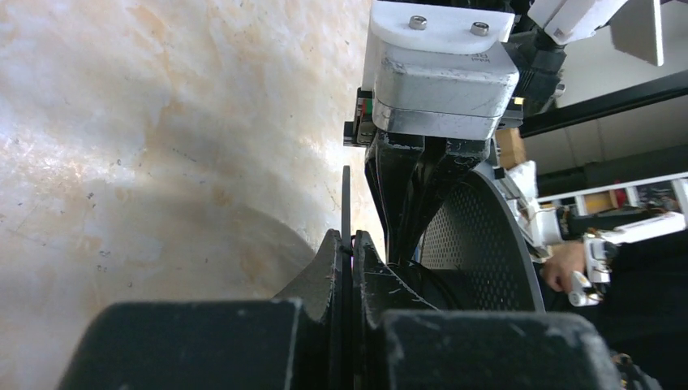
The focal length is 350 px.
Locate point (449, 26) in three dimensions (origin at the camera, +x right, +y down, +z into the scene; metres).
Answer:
(0.031, -0.052, 0.109)

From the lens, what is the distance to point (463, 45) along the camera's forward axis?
4.03 inches

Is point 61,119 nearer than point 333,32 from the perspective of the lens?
Yes

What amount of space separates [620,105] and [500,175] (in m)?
2.305

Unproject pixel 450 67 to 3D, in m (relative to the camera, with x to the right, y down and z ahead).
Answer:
(0.029, -0.037, 0.101)

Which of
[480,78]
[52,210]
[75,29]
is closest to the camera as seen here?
[480,78]

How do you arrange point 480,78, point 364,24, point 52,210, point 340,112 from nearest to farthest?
point 480,78
point 52,210
point 340,112
point 364,24

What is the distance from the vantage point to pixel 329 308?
0.074 metres

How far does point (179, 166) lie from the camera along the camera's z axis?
0.206 m

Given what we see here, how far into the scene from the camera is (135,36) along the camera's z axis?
0.199 metres

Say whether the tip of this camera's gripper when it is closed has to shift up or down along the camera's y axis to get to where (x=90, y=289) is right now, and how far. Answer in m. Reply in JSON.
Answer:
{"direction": "down", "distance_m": 0.024}

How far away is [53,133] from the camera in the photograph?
0.158 meters

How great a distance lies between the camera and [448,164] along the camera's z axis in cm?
17.4

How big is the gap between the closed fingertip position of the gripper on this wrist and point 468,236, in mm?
72

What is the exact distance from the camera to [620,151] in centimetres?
282.9

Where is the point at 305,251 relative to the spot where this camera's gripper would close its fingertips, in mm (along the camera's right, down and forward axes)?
(-35, 26, 130)

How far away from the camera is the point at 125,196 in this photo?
17.8 cm

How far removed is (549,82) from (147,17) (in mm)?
220

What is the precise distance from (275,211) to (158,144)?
0.305ft

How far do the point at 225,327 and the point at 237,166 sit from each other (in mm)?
220

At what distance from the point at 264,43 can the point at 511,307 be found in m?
0.264

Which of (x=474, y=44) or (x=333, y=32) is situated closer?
(x=474, y=44)

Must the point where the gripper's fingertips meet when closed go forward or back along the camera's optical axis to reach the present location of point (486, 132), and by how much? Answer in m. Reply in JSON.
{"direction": "back", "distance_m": 0.033}

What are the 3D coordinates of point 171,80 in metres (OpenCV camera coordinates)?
(-0.109, -0.070, 0.212)

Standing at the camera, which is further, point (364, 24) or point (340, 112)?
point (364, 24)

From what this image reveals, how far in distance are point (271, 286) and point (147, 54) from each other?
0.164m

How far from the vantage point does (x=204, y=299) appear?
20.1 centimetres
